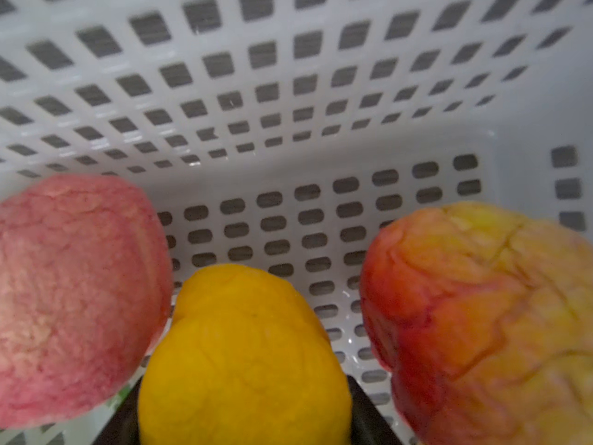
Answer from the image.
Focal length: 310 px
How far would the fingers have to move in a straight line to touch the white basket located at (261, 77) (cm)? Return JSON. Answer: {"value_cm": 8.4}
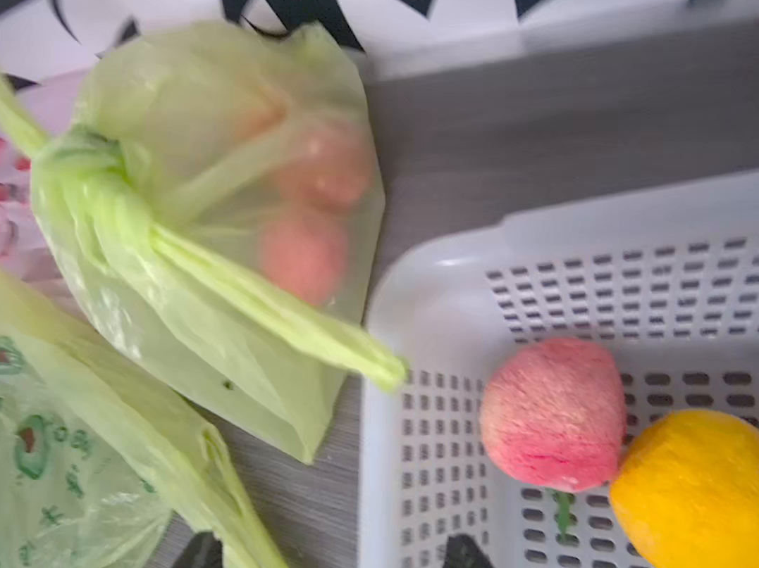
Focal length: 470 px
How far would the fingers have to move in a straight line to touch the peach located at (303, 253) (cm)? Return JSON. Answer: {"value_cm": 21.1}
